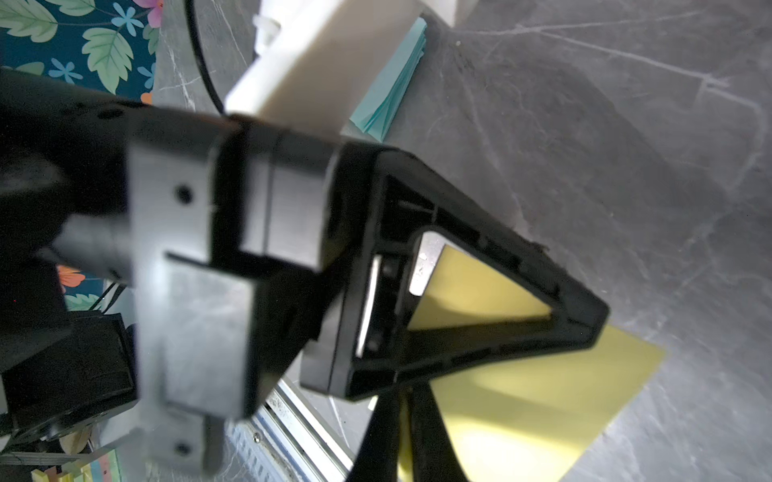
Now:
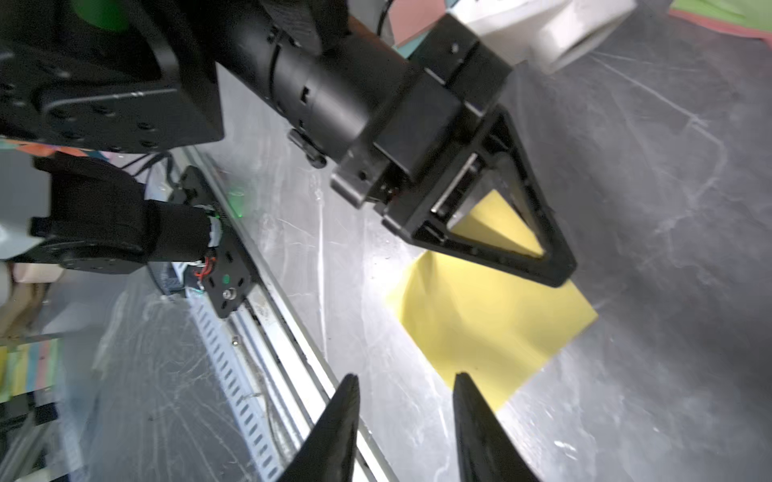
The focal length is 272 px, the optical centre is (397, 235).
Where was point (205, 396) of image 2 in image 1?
out of view
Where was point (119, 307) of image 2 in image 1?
[150, 414]
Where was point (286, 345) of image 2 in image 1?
[305, 435]
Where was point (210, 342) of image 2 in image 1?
[236, 439]
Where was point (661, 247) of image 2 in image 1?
[701, 261]
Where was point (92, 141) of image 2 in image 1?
moved
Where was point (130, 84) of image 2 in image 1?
moved
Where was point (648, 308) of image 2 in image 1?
[703, 343]
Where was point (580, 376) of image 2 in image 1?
[634, 437]
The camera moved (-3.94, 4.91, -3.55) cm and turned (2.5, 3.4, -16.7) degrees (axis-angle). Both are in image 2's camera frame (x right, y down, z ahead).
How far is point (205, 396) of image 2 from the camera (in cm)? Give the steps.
In image 1: out of view, so can't triangulate
Depth ≈ 33.1 cm
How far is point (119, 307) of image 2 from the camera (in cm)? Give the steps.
In image 1: (150, 414)
Lens distortion: small, but non-square pixels can throw off triangulation
Depth ≈ 43.9 cm
